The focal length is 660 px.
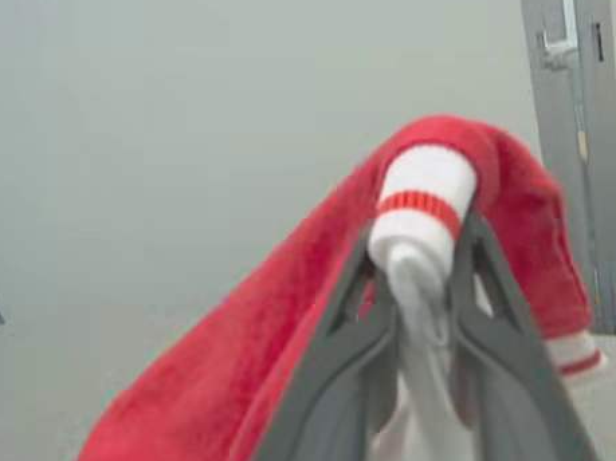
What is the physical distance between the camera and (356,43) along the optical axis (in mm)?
669

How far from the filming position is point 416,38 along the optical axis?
63.4 centimetres

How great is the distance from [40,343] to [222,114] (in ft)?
1.155

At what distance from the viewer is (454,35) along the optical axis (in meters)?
0.614

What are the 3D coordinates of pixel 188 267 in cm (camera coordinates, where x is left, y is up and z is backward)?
(15.9, -5.0, -95.0)

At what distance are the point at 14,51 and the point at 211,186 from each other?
12.90 inches

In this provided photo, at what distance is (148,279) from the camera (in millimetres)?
1006

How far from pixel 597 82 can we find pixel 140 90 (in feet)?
1.786

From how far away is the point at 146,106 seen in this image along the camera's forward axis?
85.2 cm

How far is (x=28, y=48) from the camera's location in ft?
2.965

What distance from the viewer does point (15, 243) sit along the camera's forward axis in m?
1.130

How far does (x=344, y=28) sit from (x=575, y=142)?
259 millimetres

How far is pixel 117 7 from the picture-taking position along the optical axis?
802 mm

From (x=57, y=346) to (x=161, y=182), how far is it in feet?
1.302

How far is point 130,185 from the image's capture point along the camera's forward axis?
0.934 meters

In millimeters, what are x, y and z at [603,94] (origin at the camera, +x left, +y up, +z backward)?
(-273, 125, -575)

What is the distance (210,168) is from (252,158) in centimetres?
6.9

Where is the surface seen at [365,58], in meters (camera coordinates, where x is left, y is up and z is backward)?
(-0.061, 0.178, -0.671)
